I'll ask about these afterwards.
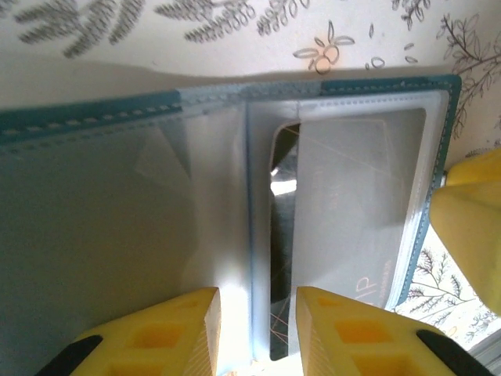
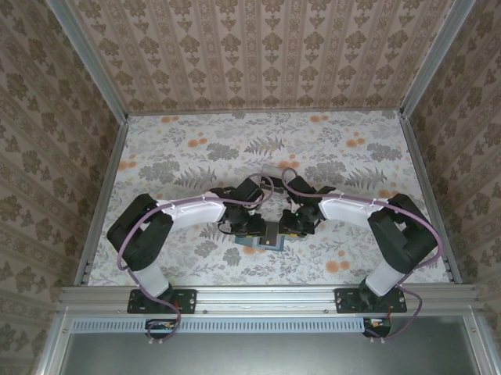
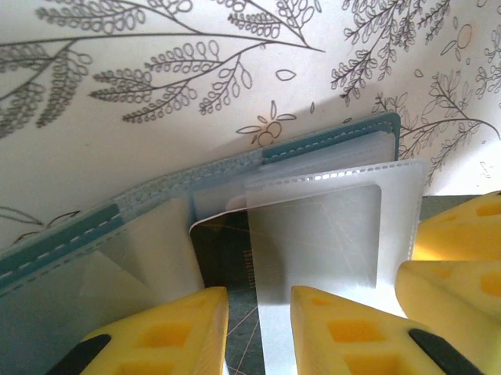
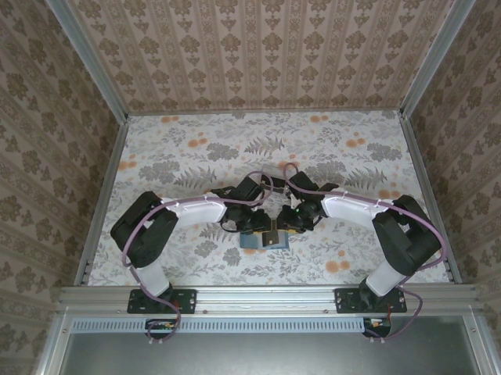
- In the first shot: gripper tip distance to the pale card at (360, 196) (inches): 2
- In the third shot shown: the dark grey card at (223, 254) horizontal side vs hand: left
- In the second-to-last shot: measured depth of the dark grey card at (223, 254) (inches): 3
